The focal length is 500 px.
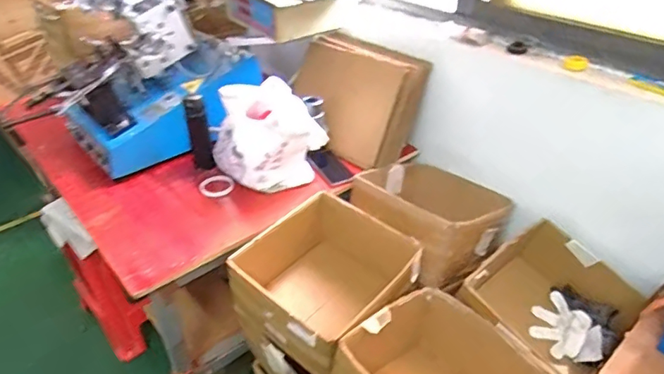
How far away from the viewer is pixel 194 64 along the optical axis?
4.796ft

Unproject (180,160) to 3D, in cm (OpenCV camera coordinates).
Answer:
(-42.6, -7.4, 141.0)

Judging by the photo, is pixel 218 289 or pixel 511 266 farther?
pixel 218 289

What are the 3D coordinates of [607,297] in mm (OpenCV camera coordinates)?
(628, 252, 1143)

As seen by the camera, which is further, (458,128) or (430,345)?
(458,128)

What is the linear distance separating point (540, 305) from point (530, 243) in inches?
5.87

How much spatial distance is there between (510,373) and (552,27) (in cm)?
77.9

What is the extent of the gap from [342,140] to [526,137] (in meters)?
0.485

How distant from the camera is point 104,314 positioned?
151.7cm

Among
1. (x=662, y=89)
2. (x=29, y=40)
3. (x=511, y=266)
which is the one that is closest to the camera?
(x=662, y=89)

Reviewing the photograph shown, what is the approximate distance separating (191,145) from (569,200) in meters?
1.028

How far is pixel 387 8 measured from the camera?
1447 mm

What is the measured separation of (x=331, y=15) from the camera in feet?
4.918

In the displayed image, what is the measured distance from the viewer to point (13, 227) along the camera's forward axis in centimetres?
221.7

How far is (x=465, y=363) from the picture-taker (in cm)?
109.8

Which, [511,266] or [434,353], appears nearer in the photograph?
[434,353]

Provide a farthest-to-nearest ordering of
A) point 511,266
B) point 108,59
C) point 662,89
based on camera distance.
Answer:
point 108,59, point 511,266, point 662,89

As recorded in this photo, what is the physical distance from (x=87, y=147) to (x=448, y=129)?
1.023 meters

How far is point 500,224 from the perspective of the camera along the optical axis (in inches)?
47.96

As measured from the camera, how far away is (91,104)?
134.9 cm

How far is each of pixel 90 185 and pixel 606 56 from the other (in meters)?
1.279

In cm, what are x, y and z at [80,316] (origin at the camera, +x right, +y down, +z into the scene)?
(-96.6, 49.6, 191.9)

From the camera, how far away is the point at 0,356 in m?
1.822
